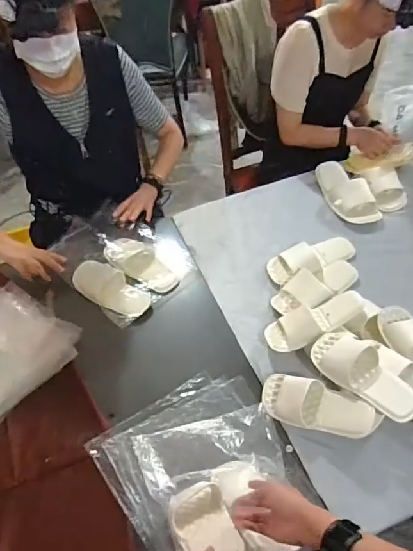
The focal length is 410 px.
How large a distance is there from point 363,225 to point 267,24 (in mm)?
757

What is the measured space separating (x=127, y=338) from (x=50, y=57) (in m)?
0.617

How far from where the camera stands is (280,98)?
123.5 cm

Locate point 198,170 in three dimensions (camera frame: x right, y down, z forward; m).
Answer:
(-0.038, -0.537, 2.319)

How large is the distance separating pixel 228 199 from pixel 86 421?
2.311ft

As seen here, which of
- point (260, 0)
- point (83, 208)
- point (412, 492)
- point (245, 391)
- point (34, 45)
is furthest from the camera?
point (260, 0)

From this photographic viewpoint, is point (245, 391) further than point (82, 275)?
No

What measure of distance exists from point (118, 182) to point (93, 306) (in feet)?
1.438

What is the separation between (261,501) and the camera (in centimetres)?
52.8

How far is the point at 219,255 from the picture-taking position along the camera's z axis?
1080 mm

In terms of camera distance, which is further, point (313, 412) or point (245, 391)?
point (245, 391)

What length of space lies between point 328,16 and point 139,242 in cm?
73.7

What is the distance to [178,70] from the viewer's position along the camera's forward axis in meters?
2.108

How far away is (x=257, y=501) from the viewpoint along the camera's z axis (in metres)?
0.532

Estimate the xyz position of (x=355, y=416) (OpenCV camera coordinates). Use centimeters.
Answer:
(27.7, 26.2, 70.5)

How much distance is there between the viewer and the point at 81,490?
0.743 meters

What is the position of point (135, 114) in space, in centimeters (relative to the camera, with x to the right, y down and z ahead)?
(-18.6, -41.6, 119.4)

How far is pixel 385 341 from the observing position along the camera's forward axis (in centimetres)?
81.8

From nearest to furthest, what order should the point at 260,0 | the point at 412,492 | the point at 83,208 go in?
the point at 412,492
the point at 83,208
the point at 260,0

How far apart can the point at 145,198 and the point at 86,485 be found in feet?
2.464

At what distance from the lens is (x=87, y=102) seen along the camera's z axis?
1.125 metres

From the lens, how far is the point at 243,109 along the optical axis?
1.514 meters

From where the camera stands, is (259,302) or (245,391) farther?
(259,302)
